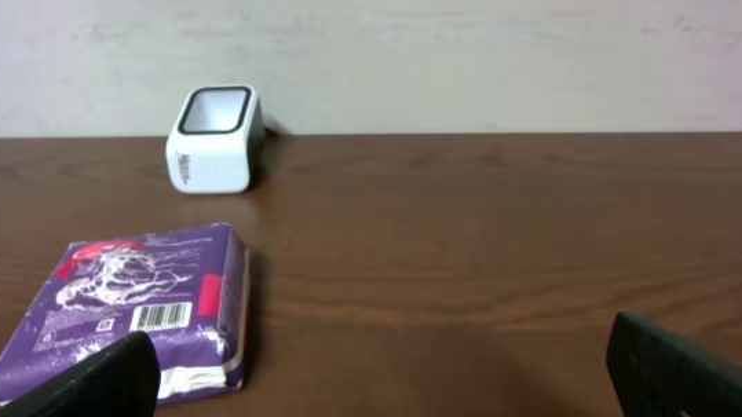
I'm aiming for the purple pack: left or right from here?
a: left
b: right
a
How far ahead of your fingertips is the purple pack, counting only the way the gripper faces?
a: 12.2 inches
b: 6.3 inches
b
